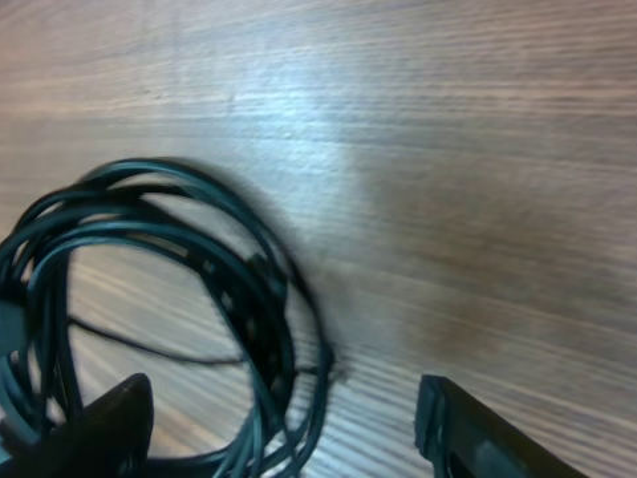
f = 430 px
**Question:** Quick one: depth of pixel (x=548, y=23)? No need to be exact. Tell me briefly.
**Answer:** Estimated at 19 cm.

**Question:** Along the viewing direction, how far away is pixel (x=546, y=393)? No need to be exact. Answer in a sentence.
**Answer:** It's about 19 cm away.

**Question:** Has pixel (x=453, y=279) got more than 9.3 cm of space between it and the camera?
**Answer:** Yes

**Question:** Depth to pixel (x=498, y=373), please. No need to be exact. Tell me briefly.
**Answer:** 20 cm from the camera.

**Question:** What is the distance between the camera and pixel (x=248, y=194)? No need to be exact. Tell me briefly.
**Answer:** Approximately 27 cm.

**Question:** distance camera pixel (x=617, y=340)
No need to be exact. Answer in a sentence.
**Answer:** It's 18 cm away.

**Question:** How far is pixel (x=498, y=373) to pixel (x=248, y=194)? No need to be exact. Tell me briefly.
**Answer:** Around 17 cm, point to point.

**Question:** What's the camera depth reading for pixel (x=609, y=169)? No need to be exact. Tell me briefly.
**Answer:** Roughly 18 cm.

